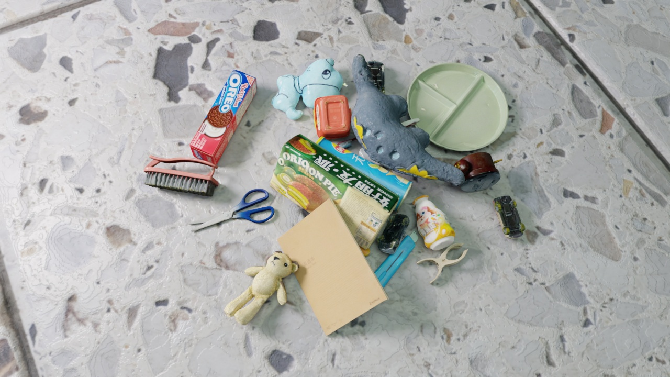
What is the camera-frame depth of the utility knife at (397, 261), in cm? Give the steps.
Opposite edges: (415, 232), (378, 280)
Real size across the view ≈ 12.0 cm
Size in the image = √((415 - 378)² + (280 - 232)²) = 61 px
Focal length ≈ 480 px
Distance from the camera = focal length · real size / size in the image = 480 · 12.0 / 61 = 94.4 cm
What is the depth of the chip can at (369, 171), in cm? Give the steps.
Opposite edges: (319, 137), (401, 205)
Real size across the view ≈ 21.8 cm
Size in the image = √((401 - 319)² + (205 - 137)²) = 107 px
Distance from the camera = focal length · real size / size in the image = 480 · 21.8 / 107 = 97.8 cm
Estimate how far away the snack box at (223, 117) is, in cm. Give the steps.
Opposite edges: (247, 74), (200, 159)
Real size across the view ≈ 20.7 cm
Size in the image = √((247 - 200)² + (159 - 74)²) = 97 px
Distance from the camera = focal length · real size / size in the image = 480 · 20.7 / 97 = 102.4 cm
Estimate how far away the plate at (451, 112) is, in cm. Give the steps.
Opposite edges: (407, 106), (508, 107)
Real size across the view ≈ 22.7 cm
Size in the image = √((508 - 407)² + (107 - 106)²) = 101 px
Distance from the camera = focal length · real size / size in the image = 480 · 22.7 / 101 = 107.9 cm
